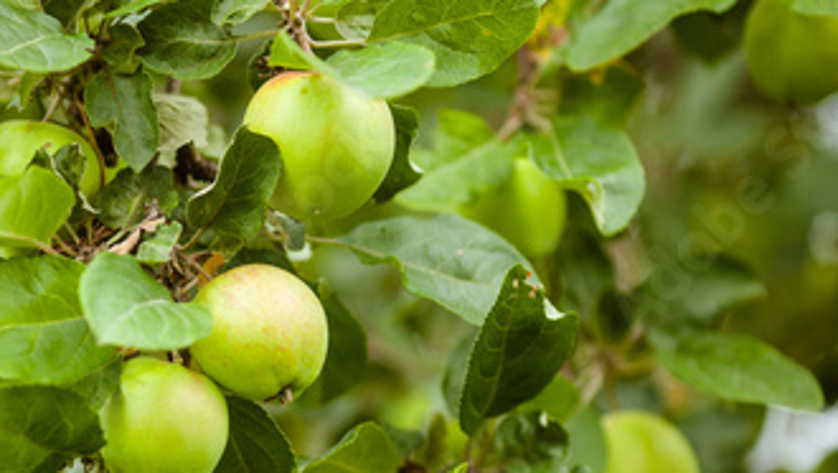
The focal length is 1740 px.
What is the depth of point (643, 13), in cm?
80.4
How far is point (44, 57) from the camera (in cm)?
60.1
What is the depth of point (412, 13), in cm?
64.0
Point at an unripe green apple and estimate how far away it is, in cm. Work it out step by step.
Location: (323, 143)
Endpoints: (280, 75), (361, 204)
Size in pixels = √((361 - 280)² + (204 - 75)²) = 152 px
Real size ≈ 5.5 cm
Depth = focal length · real size / size in pixels = 1740 · 5.5 / 152 = 63.0 cm
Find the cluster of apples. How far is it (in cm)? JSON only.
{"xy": [229, 359], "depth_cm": 60.5}
